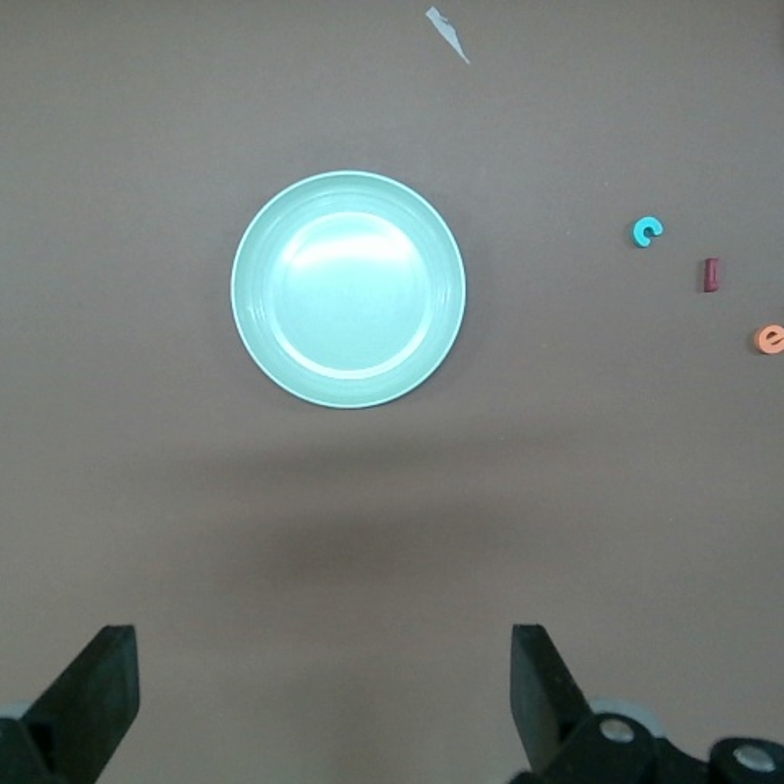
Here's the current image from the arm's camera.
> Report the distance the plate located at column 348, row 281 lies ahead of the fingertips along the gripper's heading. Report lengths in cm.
Approx. 39.8 centimetres.
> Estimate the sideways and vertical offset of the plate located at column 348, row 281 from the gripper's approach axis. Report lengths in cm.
Left: 0.5 centimetres and up: 13.0 centimetres.
